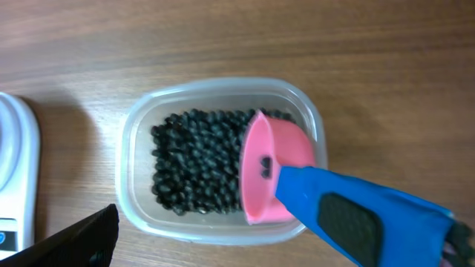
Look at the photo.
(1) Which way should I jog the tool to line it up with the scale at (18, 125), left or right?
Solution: left
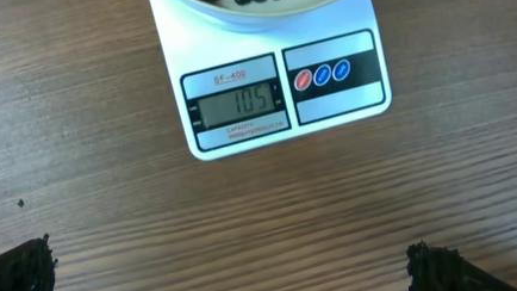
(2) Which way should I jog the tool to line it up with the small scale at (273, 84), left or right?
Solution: right
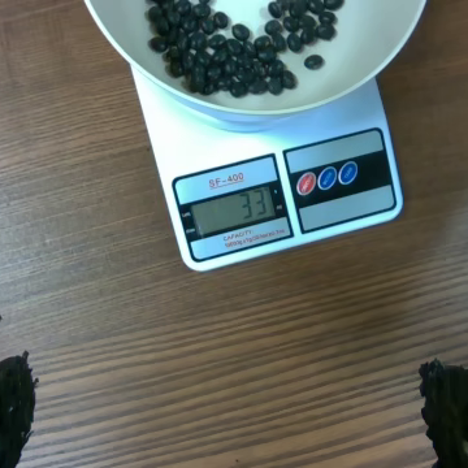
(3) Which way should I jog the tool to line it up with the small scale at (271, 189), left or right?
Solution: right
